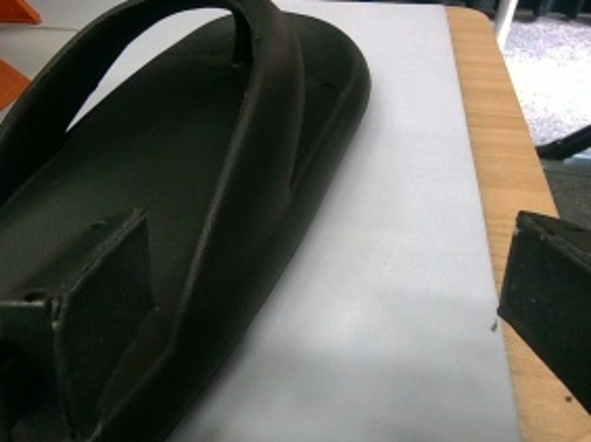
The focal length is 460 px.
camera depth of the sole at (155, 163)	0.171 metres
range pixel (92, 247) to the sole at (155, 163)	0.101 metres
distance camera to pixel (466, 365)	0.135 metres
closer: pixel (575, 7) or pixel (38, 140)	Pixel (38, 140)
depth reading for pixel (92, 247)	0.076 metres
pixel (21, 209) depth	0.147 metres
